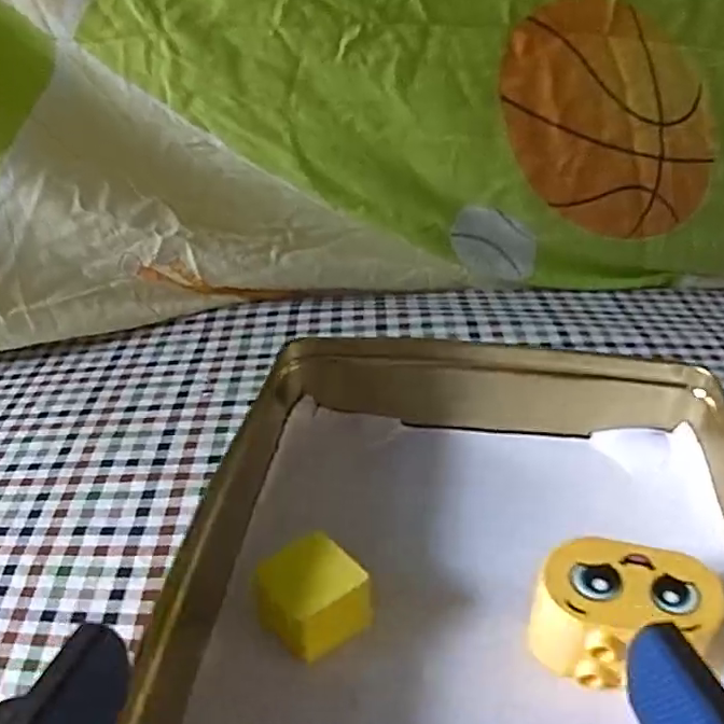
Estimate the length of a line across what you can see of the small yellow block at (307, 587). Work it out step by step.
True span ≈ 3.7 cm
Endpoints: (282, 549), (343, 642)
Apparent span = √((343 - 282)² + (642 - 549)²) = 111 px
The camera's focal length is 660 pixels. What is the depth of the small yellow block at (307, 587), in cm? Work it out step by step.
Distance from the camera = focal length · true span / apparent span = 660 · 3.7 / 111 = 22.0 cm
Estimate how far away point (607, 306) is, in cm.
42.9
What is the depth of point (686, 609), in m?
0.184
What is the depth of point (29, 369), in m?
0.386
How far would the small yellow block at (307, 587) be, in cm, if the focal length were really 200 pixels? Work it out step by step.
Distance from the camera = focal length · true span / apparent span = 200 · 3.7 / 111 = 6.7 cm
